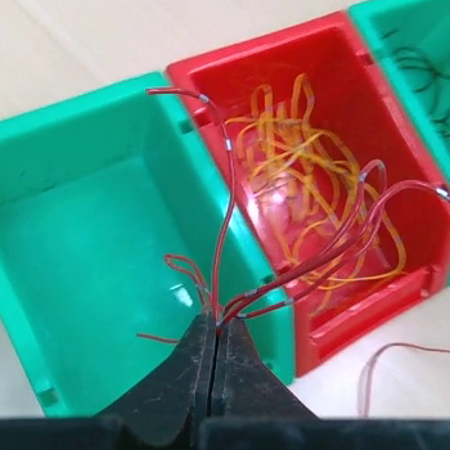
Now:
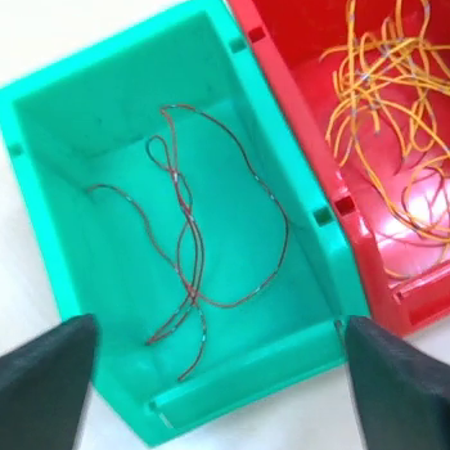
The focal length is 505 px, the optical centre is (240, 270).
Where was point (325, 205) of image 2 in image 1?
[271, 273]
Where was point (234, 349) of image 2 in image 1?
hidden
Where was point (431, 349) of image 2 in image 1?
[320, 376]
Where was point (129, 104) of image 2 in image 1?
[56, 160]
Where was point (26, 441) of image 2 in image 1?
on the gripper
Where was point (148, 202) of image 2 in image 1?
[64, 253]
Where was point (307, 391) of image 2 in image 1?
hidden
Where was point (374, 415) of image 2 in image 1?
on the gripper
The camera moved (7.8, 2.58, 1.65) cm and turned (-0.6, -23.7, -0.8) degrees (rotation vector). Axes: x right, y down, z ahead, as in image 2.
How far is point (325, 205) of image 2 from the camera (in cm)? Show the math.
Match in image 1: (271, 273)
Lens distortion: small
With the camera's turn undone = (271, 273) rotated by (0.6, 23.7, 0.8) degrees = (500, 270)
Parallax in x = 500 − 325 = 175 px
Pixels from centre = 500 − 240 = 260 px
Depth = (focal length × move right − pixels from centre × move ahead) ÷ parallax = (505 × 7.8 − 260 × 1.65) ÷ 175 = (3939 − 429) ÷ 175 = 3510 ÷ 175 = 20.1 cm
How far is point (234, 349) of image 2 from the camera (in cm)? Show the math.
Match in image 1: hidden, so can't triangulate
Estimated depth ≈ 27.1 cm
